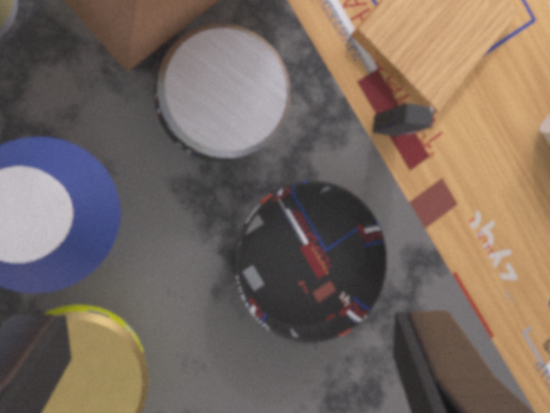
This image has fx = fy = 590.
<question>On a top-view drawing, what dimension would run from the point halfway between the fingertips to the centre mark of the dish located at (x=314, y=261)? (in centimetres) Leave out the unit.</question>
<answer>10.5</answer>
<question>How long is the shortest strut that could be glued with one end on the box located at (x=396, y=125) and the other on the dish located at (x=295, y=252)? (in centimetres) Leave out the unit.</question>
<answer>5.3</answer>
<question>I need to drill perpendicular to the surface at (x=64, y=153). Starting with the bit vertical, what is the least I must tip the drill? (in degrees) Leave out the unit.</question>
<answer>64</answer>
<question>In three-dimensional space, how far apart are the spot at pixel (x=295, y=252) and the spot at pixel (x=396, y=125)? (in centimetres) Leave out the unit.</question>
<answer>11.0</answer>
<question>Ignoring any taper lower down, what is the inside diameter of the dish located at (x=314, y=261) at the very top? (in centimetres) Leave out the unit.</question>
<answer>10.4</answer>
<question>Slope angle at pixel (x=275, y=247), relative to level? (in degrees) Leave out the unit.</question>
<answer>0</answer>
